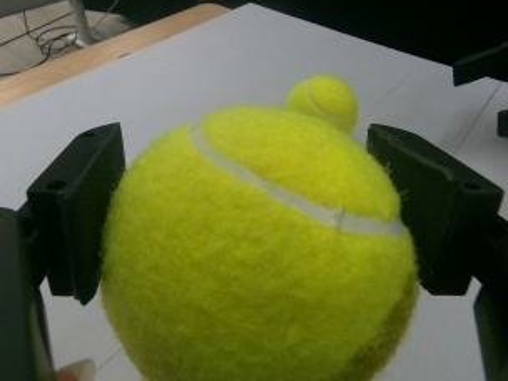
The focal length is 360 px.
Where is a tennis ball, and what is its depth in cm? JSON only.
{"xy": [258, 284], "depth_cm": 5.0}
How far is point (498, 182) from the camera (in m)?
0.325
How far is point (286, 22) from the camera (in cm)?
58.1
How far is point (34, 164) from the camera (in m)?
0.327
